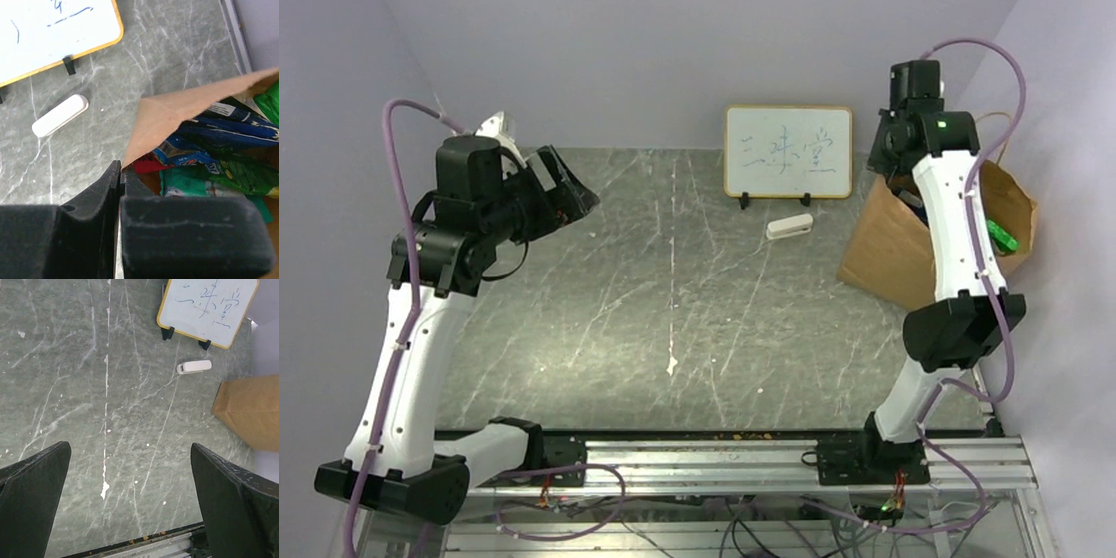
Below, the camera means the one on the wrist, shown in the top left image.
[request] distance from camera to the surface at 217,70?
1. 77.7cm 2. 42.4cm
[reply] 2
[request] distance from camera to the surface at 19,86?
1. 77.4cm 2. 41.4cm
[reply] 2
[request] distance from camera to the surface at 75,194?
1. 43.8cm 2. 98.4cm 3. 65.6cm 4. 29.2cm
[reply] 1
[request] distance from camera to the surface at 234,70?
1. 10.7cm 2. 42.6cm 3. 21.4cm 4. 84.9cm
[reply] 2
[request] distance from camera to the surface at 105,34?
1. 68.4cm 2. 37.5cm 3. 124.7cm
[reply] 2
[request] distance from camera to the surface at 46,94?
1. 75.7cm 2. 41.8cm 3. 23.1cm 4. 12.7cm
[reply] 2
